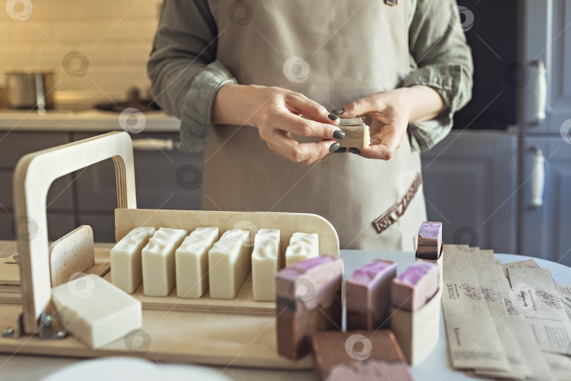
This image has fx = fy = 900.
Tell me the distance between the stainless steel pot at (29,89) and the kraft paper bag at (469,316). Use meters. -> 2.21
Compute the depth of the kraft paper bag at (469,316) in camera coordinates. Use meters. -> 1.23
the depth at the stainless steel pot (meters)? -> 3.07
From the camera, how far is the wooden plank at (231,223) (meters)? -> 1.36
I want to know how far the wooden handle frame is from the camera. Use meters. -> 1.18
